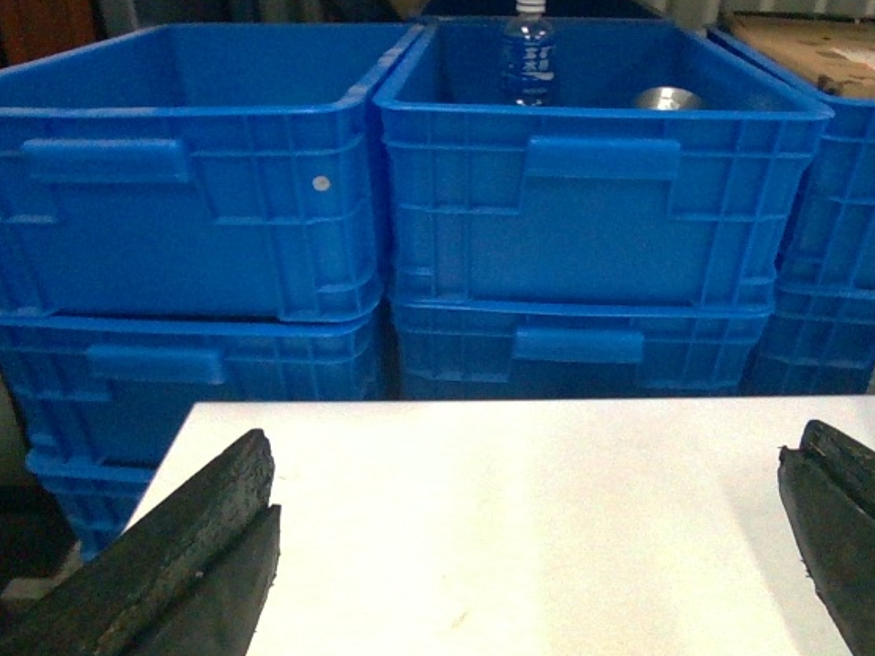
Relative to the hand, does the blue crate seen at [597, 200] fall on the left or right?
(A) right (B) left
(A)
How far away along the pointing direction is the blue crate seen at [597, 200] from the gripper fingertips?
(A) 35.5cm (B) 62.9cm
(A)
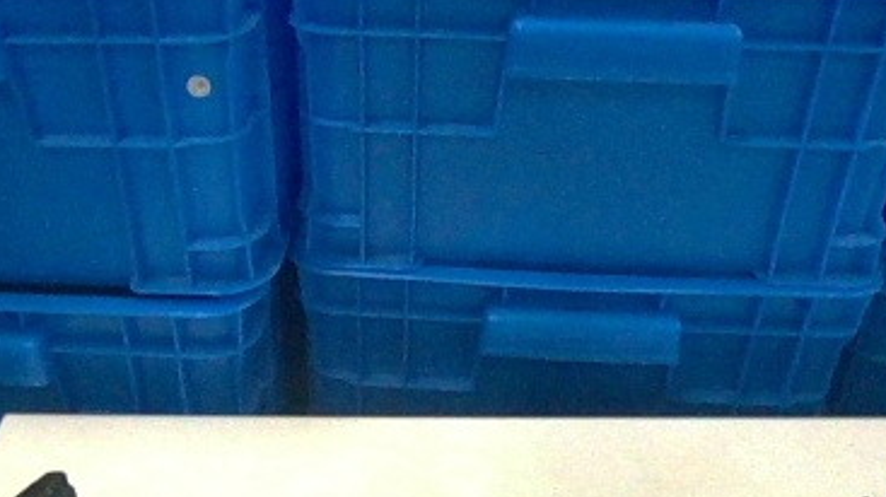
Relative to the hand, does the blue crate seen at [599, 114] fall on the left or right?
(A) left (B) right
(B)
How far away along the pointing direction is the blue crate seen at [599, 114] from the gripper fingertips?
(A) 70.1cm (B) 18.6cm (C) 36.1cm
(C)
